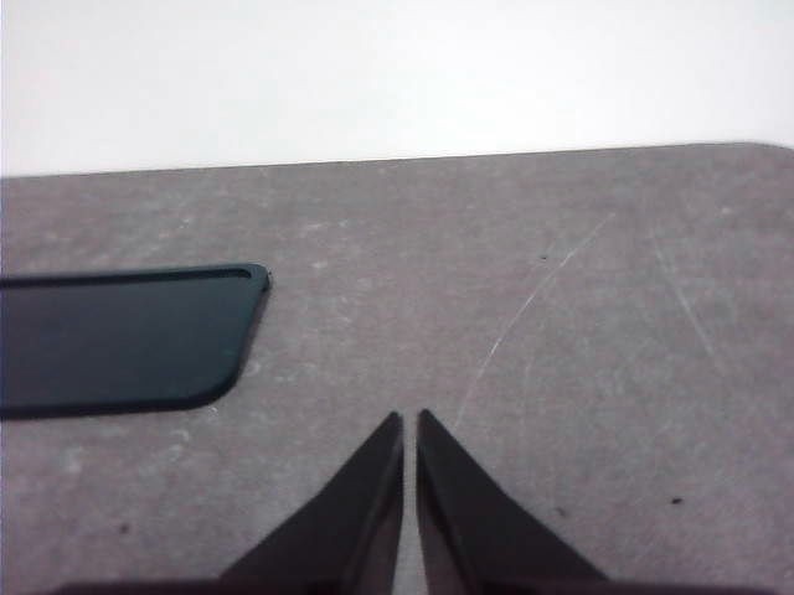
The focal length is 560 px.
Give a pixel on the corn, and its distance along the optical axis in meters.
I'd need a view that shows the corn, and this one doesn't.
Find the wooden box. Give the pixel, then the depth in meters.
This photo doesn't show any wooden box.
